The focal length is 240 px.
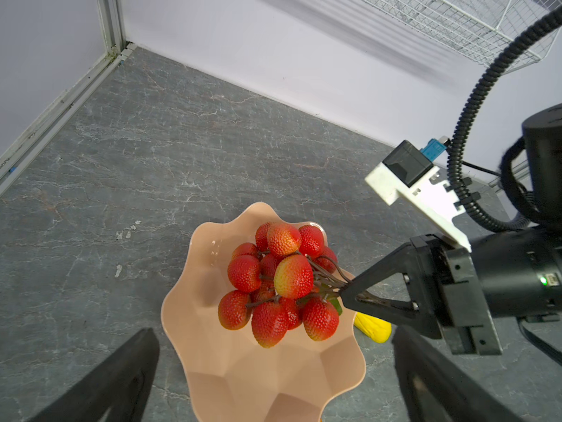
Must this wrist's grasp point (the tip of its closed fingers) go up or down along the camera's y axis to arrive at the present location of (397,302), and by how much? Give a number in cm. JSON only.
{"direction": "down", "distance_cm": 2.9}

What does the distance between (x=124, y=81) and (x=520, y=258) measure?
2.052ft

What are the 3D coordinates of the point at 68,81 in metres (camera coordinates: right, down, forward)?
(-0.416, -0.235, 0.437)

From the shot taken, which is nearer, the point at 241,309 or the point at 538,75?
the point at 241,309

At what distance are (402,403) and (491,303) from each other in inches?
10.46

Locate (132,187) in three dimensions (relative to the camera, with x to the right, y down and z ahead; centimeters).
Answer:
(-23.3, -3.4, 35.9)

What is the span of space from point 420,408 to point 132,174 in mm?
422

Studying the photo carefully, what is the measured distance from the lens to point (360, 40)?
0.54 meters

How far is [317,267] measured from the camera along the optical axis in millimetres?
246

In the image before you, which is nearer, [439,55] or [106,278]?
[106,278]

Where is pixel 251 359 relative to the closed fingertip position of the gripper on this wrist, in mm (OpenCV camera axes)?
(-32, 121, 199)

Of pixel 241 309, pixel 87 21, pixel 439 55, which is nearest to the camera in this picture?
pixel 241 309

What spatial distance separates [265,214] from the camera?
0.35 meters

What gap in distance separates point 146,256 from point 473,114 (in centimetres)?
36.8

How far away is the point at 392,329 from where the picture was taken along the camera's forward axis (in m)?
0.38

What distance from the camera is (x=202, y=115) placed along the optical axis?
49.3 cm

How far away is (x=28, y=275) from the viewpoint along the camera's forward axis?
0.859 feet

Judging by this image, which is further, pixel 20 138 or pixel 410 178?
pixel 20 138

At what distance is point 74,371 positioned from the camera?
0.24 m

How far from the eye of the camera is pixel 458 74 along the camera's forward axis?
595 millimetres

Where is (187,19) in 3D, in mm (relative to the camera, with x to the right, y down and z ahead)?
(-209, -396, 508)

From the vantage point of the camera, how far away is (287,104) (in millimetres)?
626

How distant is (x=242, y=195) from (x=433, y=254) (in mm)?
307

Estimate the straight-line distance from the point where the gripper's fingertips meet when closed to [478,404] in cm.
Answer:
6.4

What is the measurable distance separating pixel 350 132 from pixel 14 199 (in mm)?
685

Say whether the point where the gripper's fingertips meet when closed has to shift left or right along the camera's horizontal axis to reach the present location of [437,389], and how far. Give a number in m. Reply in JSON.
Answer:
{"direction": "right", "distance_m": 0.051}

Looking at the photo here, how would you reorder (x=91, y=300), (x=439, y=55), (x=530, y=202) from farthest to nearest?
(x=439, y=55)
(x=91, y=300)
(x=530, y=202)
